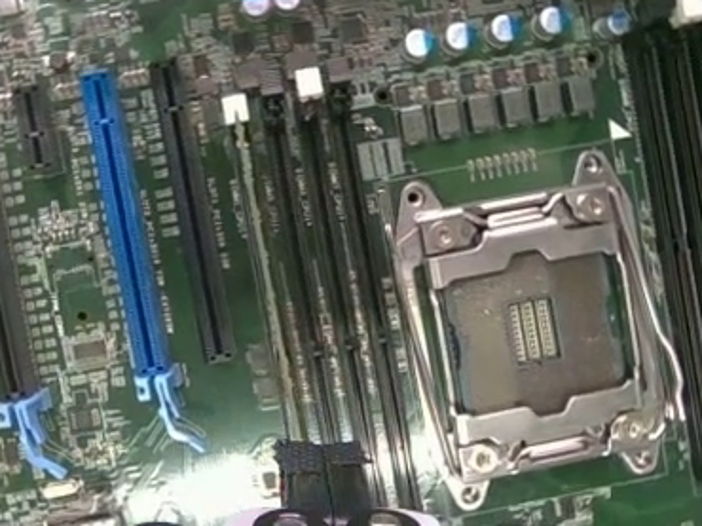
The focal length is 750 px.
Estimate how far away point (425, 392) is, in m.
0.230
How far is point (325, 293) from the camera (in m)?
0.228
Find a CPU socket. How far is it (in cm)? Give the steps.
Location: (534, 331)
Endpoints: (513, 197), (559, 461)
Size in the image = √((559 − 513)² + (461 − 197)²) = 268 px
Physical size ≈ 8.2 cm
Distance = focal length × physical size ÷ size in the image = 750 × 8.2 ÷ 268 = 22.9 cm
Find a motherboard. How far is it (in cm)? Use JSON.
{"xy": [361, 160], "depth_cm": 22.9}
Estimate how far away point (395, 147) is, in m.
0.229
